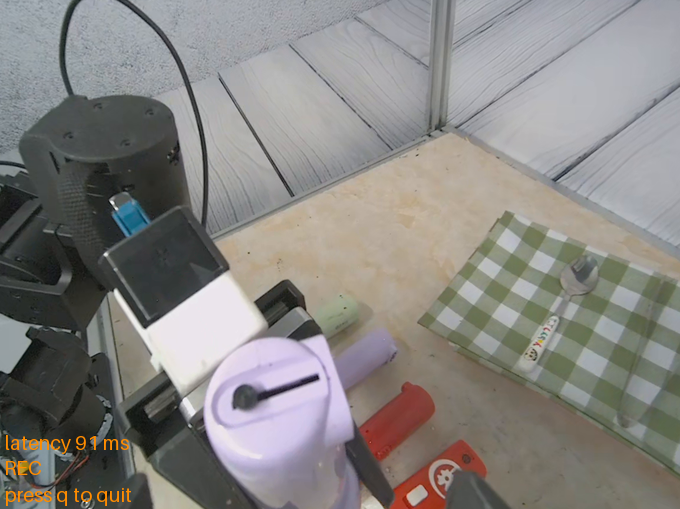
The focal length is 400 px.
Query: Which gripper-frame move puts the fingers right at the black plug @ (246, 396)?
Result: left 15 millimeters, up 14 millimeters, forward 11 millimeters
